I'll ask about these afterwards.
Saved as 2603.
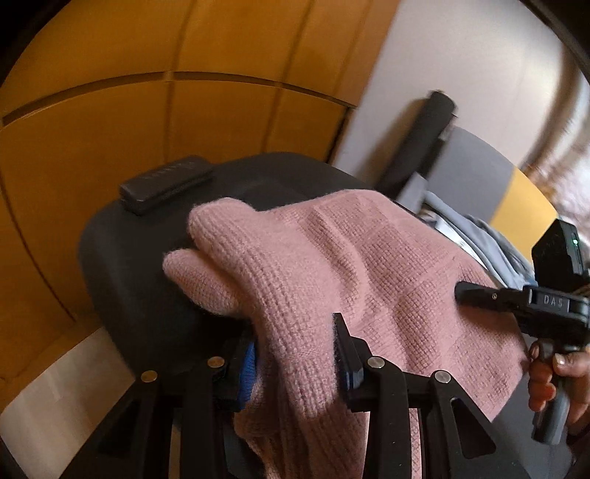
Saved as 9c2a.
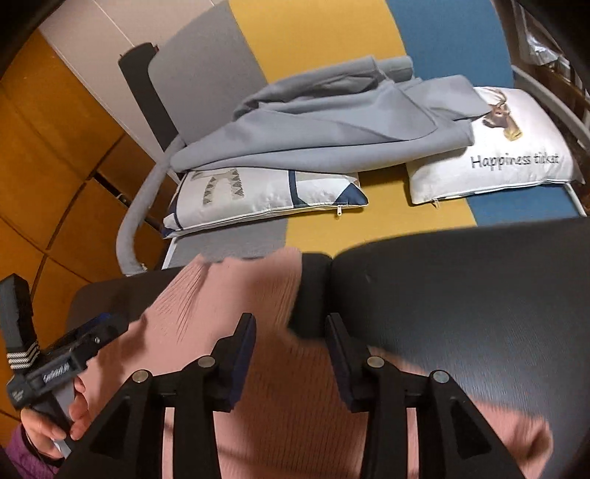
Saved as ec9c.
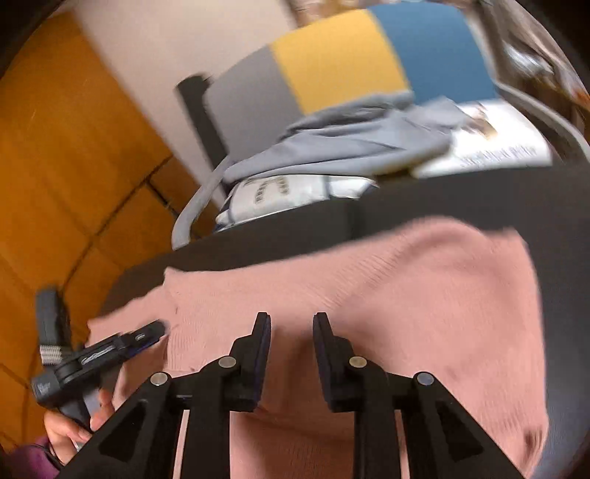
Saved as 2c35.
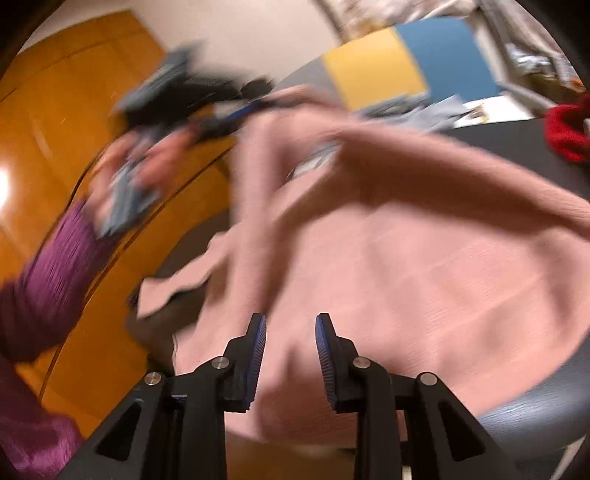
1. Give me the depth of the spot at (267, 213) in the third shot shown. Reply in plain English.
About 644mm from the camera.
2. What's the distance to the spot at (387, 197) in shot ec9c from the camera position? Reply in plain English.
Roughly 275mm from the viewpoint.
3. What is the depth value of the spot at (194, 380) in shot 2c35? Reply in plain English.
Roughly 66mm.
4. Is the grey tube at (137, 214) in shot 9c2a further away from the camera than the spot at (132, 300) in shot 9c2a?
yes
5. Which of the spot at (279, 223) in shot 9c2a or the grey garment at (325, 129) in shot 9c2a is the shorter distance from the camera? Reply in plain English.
The closer one is the grey garment at (325, 129) in shot 9c2a.
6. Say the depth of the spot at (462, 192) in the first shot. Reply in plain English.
About 793mm from the camera.
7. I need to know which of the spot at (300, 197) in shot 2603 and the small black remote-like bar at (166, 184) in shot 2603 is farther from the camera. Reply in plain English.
My answer is the spot at (300, 197) in shot 2603.
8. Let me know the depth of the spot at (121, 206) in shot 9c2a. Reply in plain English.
Estimated at 864mm.
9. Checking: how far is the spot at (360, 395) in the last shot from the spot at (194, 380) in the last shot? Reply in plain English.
Somewhere around 57mm.
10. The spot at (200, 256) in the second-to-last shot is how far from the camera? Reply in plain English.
It's 421mm away.
